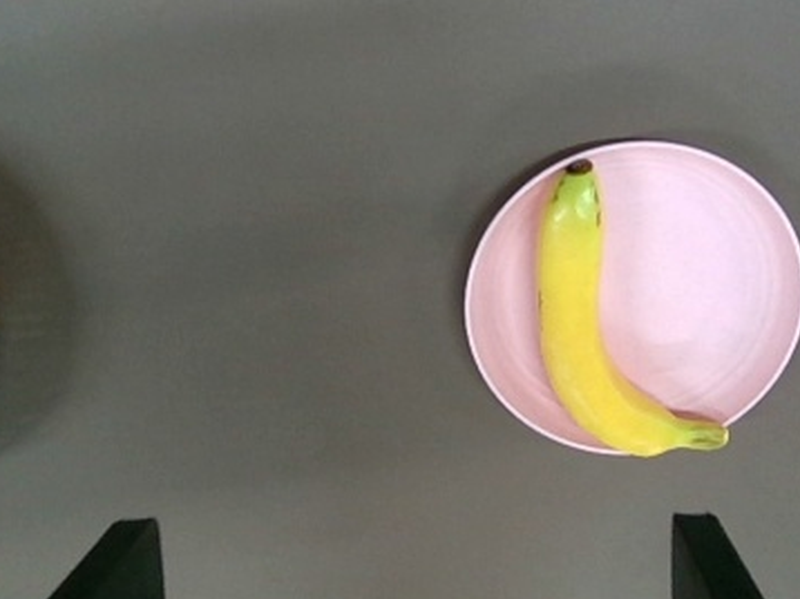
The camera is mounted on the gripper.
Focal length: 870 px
How much farther forward along the gripper's axis is the pink plate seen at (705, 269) than the fingertips? Give it in mm. A rough figure will do. Leave out the unit.
Answer: 351
does the banana fall within 200 mm of gripper tips
(Y/N)
Answer: N
Could you work out how far sideways the hand has to go to line up with the pink plate? Give it in mm. A rough figure will do.
Answer: right: 151
